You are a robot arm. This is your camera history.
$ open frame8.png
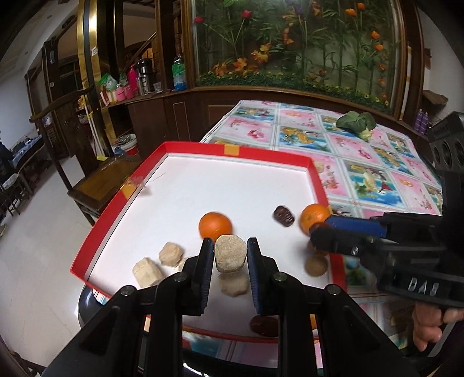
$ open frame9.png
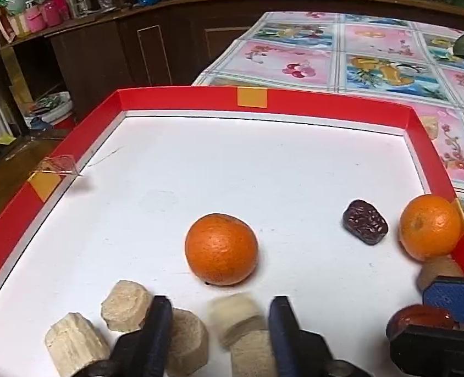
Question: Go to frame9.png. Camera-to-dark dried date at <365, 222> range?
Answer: Around 167 mm

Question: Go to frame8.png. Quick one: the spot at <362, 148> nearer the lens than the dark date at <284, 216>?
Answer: No

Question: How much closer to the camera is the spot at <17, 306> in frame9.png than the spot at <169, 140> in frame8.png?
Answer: 1272 mm

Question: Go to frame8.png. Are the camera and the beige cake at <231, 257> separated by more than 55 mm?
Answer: Yes

